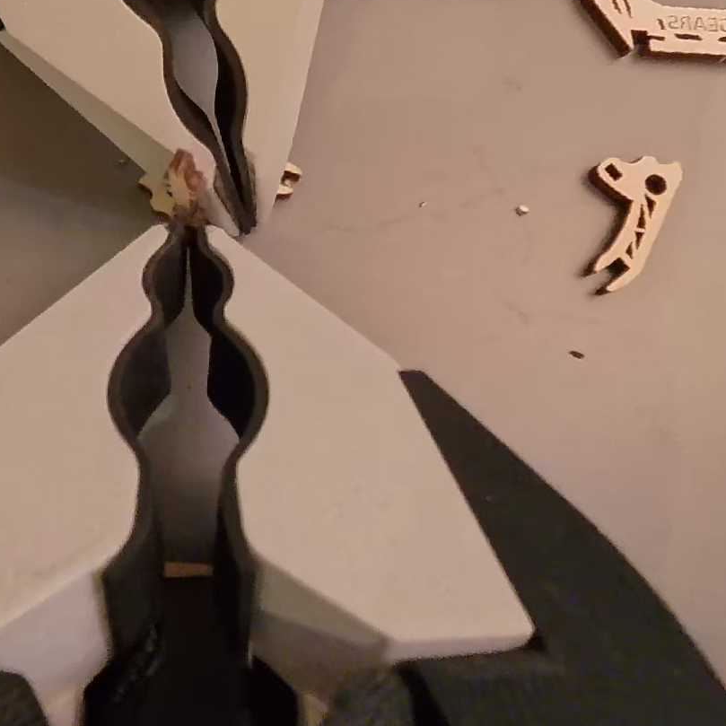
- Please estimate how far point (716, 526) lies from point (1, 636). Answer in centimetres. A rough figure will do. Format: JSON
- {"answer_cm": 15}
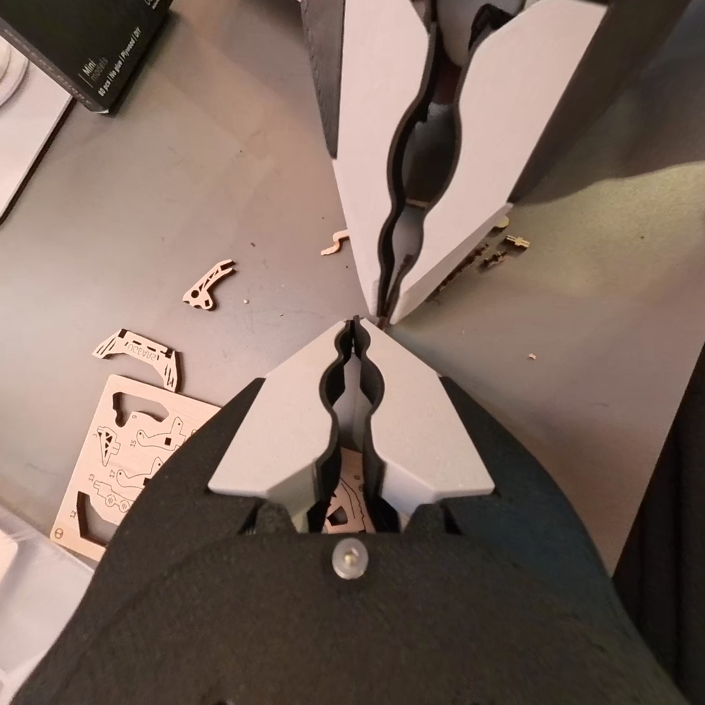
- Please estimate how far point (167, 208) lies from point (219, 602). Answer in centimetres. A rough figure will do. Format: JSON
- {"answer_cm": 21}
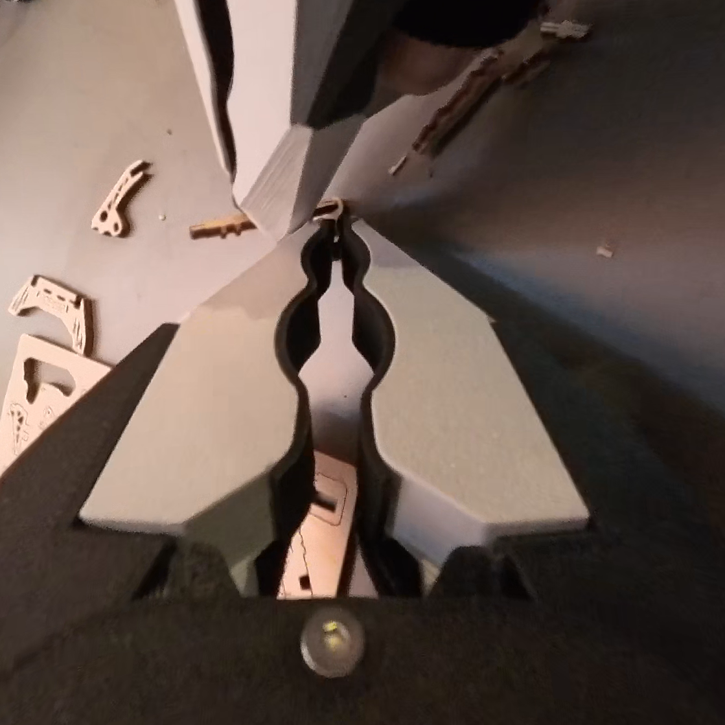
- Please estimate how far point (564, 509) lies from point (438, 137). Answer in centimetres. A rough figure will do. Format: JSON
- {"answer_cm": 10}
